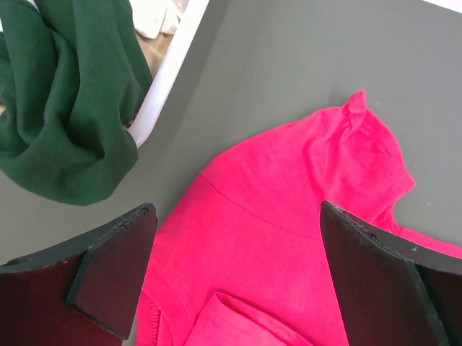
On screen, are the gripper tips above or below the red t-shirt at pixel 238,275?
In the picture, the gripper tips are above the red t-shirt at pixel 238,275.

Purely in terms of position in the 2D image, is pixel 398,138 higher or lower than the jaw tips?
In the 2D image, pixel 398,138 appears higher than the jaw tips.

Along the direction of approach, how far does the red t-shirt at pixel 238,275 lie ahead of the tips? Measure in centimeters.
1.8 centimeters in the pointing direction.

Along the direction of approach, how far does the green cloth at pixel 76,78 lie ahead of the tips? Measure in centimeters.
7.0 centimeters in the pointing direction.

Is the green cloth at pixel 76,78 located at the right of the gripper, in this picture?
Nope

